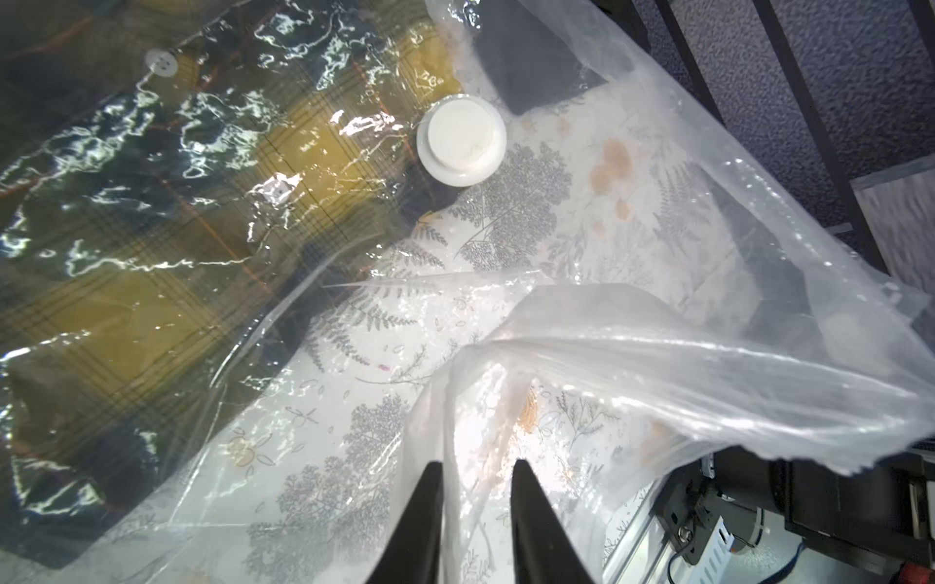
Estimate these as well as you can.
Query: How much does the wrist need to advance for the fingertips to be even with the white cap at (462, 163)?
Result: 6.0 inches.
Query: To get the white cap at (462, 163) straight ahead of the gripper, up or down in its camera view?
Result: Up.
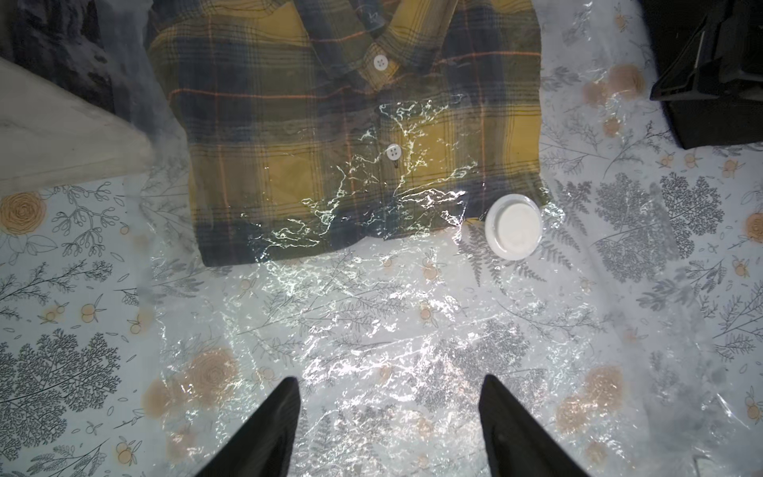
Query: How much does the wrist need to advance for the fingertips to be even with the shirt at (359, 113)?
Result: 6.8 inches.
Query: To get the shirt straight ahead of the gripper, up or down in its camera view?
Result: Up.
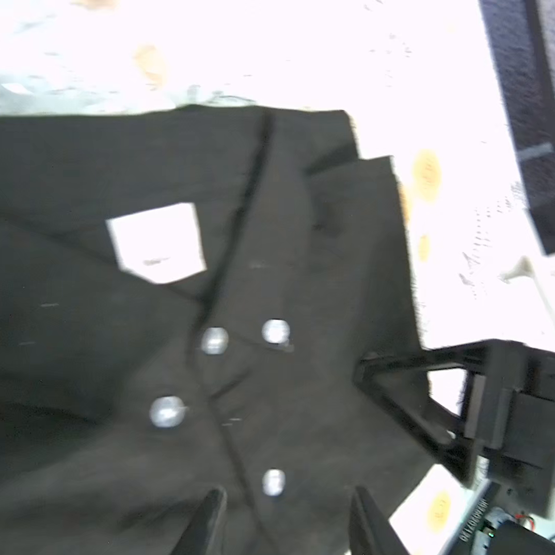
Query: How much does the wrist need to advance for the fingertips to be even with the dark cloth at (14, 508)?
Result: 0.5 inches.
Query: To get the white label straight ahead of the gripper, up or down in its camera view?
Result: Up.
